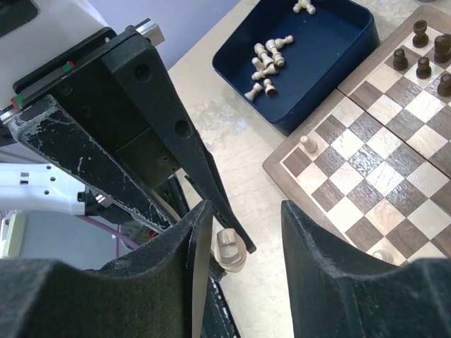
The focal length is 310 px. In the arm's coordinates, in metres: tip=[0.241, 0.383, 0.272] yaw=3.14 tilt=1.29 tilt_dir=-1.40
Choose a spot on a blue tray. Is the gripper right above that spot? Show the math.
Blue tray: at (336, 36)
Going straight down, the gripper lands at: (354, 249)
Offset right in the picture ≈ 0.009 m, ignoring height (the point only appears left of the landing spot because of the viewpoint)
Offset up in the picture ≈ 0.305 m
Picture right, in the arm's axes = (cos(yaw), sin(yaw)) = (cos(3.14), sin(3.14)) = (-1.000, 0.002)
Picture up, in the arm's axes = (-sin(yaw), cos(yaw)) = (-0.002, -1.000)
Move = offset right × picture right + offset up × picture up = 0.009 × (-1.000, 0.002) + 0.305 × (-0.002, -1.000) = (-0.010, -0.305) m
Target = tip + move = (0.241, 0.383) + (-0.010, -0.305) = (0.231, 0.078) m
Distance to move = √((-0.010)² + (-0.305)²) = 0.305 m
Lined up (within 0.02 m)? 0.305 ≥ 0.02, so no
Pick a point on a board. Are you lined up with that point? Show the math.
Board: at (416, 182)
Going straight down, the gripper lands at: (354, 249)
Offset right in the picture ≈ 0.074 m
Offset up in the picture ≈ 0.065 m
Picture right, in the arm's axes = (cos(yaw), sin(yaw)) = (cos(3.14), sin(3.14)) = (-1.000, 0.002)
Picture up, in the arm's axes = (-sin(yaw), cos(yaw)) = (-0.002, -1.000)
Move = offset right × picture right + offset up × picture up = 0.074 × (-1.000, 0.002) + 0.065 × (-0.002, -1.000) = (-0.074, -0.065) m
Target = tip + move = (0.241, 0.383) + (-0.074, -0.065) = (0.167, 0.318) m
Distance to move = √((-0.074)² + (-0.065)²) = 0.098 m
Lined up (within 0.02 m)? 0.098 ≥ 0.02, so no
